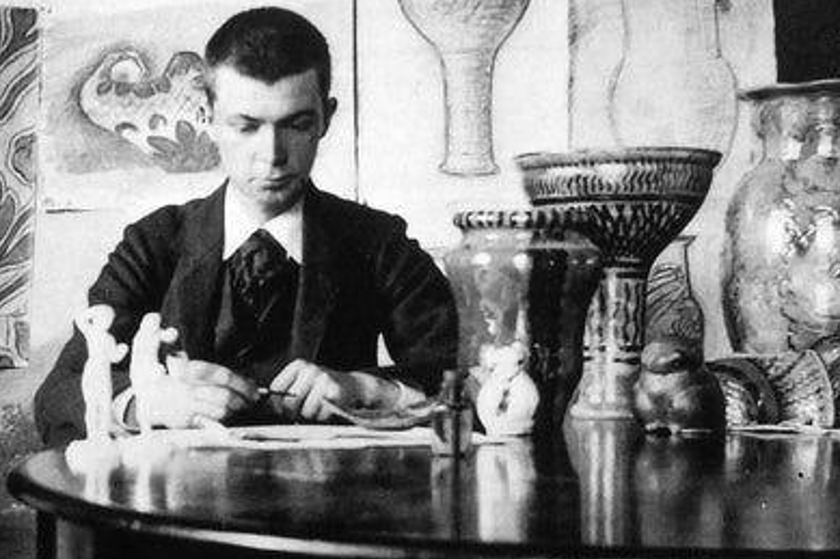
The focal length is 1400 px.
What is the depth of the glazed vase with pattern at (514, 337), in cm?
161.8
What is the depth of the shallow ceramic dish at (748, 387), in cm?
184.3
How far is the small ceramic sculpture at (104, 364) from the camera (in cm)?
158.1
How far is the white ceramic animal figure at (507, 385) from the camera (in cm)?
159.2
